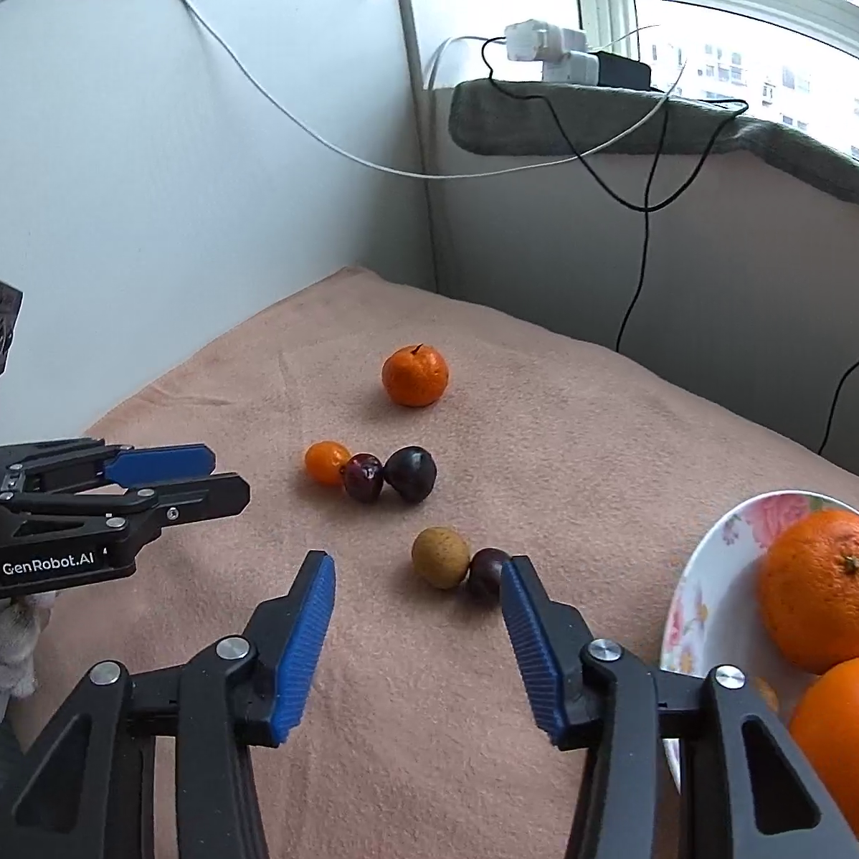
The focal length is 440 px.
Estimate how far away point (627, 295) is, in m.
0.38
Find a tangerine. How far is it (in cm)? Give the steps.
Location: (416, 375)
Edge pixels: (382, 382), (450, 371)
Size in pixels = sqrt((450 - 382)**2 + (382 - 371)**2) = 69 px
Physical size ~ 4.2 cm
Distance from the camera = focal length * physical size / size in pixels = 440 * 4.2 / 69 = 26.8 cm
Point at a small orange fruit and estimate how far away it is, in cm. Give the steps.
Location: (326, 463)
Edge pixels: (319, 484), (332, 441)
Size in pixels = sqrt((332 - 319)**2 + (484 - 441)**2) = 45 px
Physical size ~ 2.4 cm
Distance from the camera = focal length * physical size / size in pixels = 440 * 2.4 / 45 = 23.5 cm
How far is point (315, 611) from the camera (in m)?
0.10
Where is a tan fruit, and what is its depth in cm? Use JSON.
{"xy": [441, 558], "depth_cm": 18.3}
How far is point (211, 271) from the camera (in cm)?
32.6
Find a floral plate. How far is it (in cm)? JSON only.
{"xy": [708, 574], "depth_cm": 14.8}
